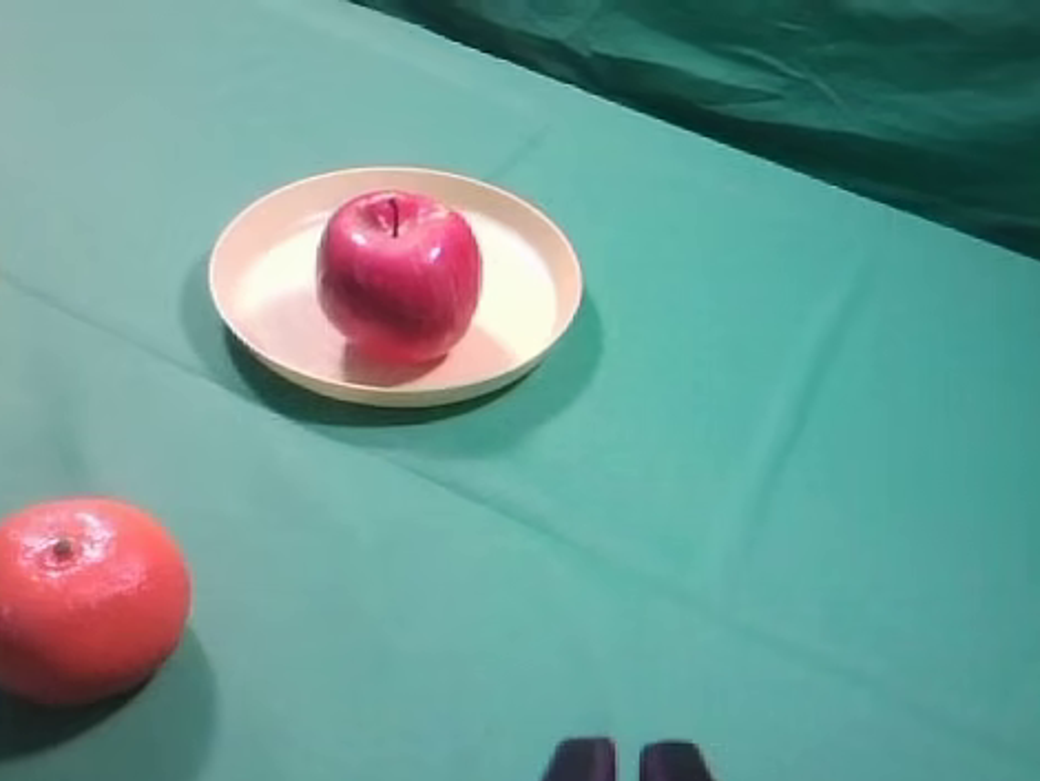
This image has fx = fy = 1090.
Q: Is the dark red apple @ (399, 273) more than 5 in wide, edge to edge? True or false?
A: false
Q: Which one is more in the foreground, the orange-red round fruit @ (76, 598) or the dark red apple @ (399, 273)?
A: the orange-red round fruit
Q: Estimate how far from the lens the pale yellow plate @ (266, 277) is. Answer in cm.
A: 56.2 cm
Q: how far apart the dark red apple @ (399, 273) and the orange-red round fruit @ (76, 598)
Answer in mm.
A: 196 mm
